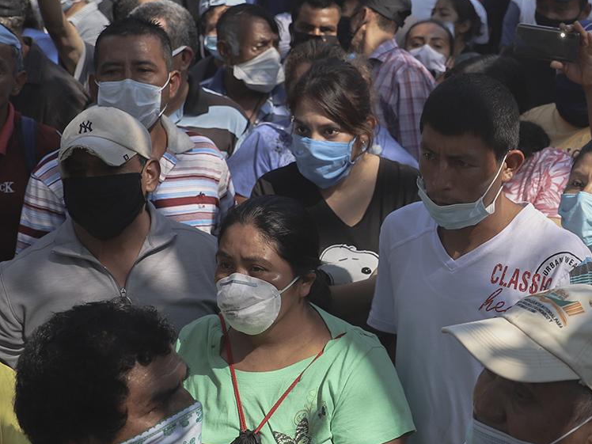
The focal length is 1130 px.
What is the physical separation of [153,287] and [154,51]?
4.41 feet

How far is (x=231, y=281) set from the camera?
9.44 feet

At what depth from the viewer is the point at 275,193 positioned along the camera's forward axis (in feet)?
12.9

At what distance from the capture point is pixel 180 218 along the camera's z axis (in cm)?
395

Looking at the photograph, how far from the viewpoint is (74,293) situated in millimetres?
3337

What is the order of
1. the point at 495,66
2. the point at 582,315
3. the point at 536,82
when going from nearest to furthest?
the point at 582,315, the point at 495,66, the point at 536,82

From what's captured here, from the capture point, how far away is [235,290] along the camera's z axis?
9.33ft

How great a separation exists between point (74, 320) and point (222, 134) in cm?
252

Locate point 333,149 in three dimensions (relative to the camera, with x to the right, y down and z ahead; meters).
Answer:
(0.13, -0.24, 3.82)

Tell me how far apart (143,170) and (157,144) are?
68 cm

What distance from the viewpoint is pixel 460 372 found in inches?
115

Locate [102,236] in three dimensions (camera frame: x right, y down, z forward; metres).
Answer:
(-0.55, 0.04, 3.43)

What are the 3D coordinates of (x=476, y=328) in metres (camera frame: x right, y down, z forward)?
(0.35, 0.21, 2.21)

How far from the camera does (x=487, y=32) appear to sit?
753 centimetres

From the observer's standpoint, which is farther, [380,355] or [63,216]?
[63,216]

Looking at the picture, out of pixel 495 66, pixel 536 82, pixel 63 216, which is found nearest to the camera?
pixel 63 216

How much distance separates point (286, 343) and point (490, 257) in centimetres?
61

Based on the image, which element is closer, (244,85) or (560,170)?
(560,170)

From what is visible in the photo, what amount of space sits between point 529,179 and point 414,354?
116 cm

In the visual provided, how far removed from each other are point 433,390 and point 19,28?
3.30 m

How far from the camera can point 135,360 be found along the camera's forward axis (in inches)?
89.5

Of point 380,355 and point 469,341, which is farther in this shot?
point 380,355

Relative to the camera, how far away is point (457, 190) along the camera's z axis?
3.10m
